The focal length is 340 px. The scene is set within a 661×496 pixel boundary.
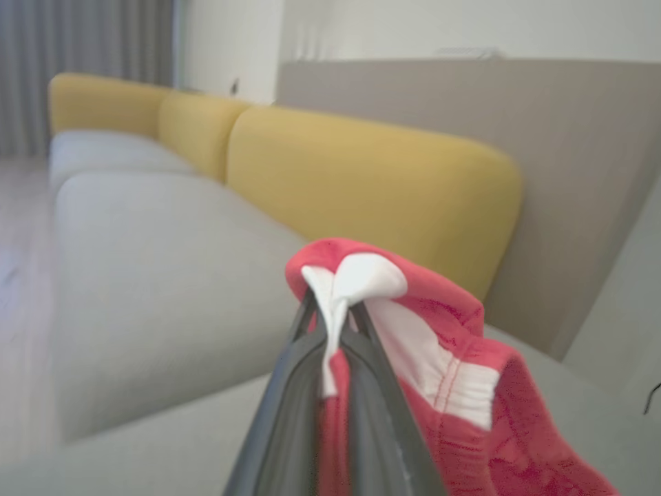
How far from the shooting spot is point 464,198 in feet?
2.21

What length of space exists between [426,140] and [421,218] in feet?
0.62

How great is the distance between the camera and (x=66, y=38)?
100.16 inches

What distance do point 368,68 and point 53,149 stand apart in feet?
5.34

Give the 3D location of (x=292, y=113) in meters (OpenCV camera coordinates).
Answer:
(-0.132, -0.474, 1.203)

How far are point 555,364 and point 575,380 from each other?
41 millimetres

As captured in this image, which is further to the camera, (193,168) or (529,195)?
(193,168)

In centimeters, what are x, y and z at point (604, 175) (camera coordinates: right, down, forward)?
(57.8, -15.4, 69.9)

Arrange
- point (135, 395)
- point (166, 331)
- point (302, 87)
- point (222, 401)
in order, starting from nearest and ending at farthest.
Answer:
point (222, 401), point (135, 395), point (166, 331), point (302, 87)

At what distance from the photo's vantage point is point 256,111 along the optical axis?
1364mm

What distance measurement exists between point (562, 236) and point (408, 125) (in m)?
0.57

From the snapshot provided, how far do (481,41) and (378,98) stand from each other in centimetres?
41.5

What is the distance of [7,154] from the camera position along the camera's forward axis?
2552 millimetres

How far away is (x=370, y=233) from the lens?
2.664 feet

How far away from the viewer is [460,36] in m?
1.25

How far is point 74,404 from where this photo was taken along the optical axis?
420mm

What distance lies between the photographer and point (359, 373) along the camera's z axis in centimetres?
7.1

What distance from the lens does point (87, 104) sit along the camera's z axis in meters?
2.11

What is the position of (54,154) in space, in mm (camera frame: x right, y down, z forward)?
(-1352, -458, 1618)

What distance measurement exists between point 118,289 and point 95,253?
16.8cm

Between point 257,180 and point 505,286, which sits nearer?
point 505,286

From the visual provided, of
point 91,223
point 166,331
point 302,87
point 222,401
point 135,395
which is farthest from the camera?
point 302,87

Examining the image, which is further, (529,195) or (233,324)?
(529,195)
